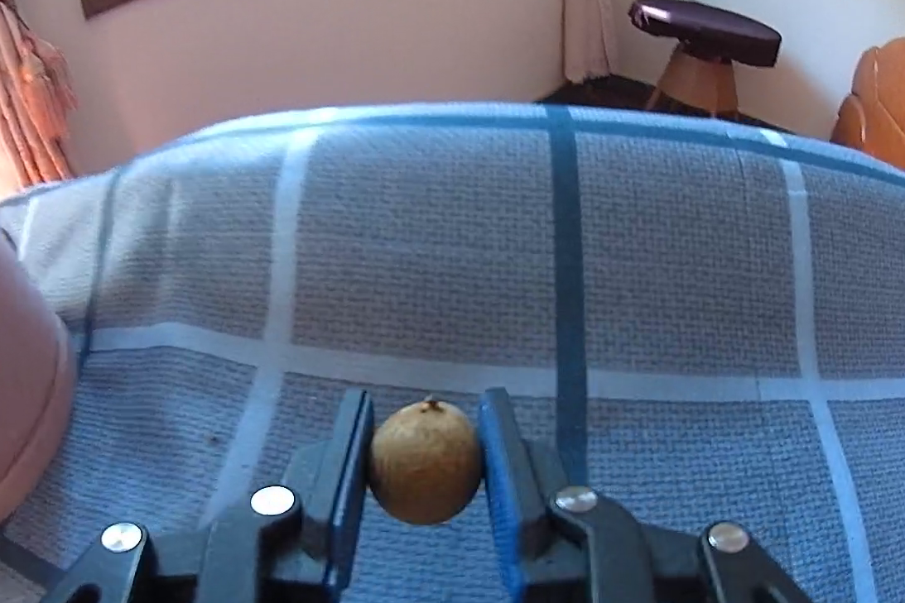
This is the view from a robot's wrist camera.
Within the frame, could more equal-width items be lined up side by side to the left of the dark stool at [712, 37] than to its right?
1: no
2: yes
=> 2
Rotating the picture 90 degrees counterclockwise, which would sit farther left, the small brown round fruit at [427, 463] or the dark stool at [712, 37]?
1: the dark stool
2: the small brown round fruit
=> 1
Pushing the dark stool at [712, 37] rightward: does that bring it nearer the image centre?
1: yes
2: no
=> 2
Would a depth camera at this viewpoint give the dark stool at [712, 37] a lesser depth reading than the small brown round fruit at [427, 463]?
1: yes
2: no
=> 2
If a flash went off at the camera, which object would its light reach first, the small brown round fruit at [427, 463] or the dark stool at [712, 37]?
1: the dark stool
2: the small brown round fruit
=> 2
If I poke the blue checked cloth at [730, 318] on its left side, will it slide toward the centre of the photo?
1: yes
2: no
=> 2
